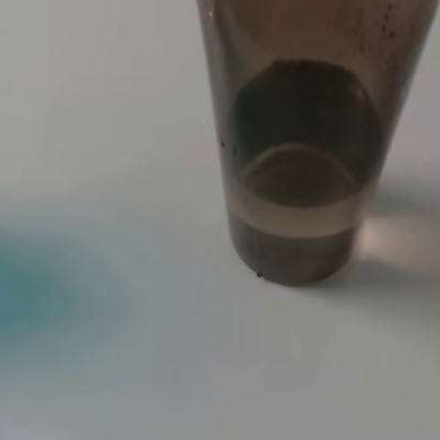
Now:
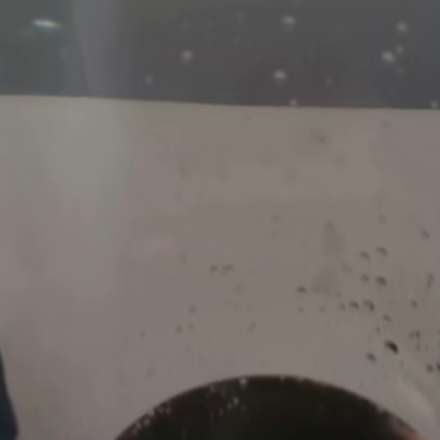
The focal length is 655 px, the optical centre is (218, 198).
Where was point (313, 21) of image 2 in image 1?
out of view
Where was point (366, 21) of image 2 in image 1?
out of view
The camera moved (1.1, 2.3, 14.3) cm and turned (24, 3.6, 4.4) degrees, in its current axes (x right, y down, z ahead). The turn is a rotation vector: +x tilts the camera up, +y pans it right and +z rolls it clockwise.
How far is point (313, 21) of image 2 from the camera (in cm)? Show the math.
Same point in image 1: out of view, so can't triangulate
Depth ≈ 45.3 cm
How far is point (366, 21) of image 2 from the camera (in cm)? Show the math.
Same point in image 1: out of view, so can't triangulate
Depth ≈ 44.4 cm
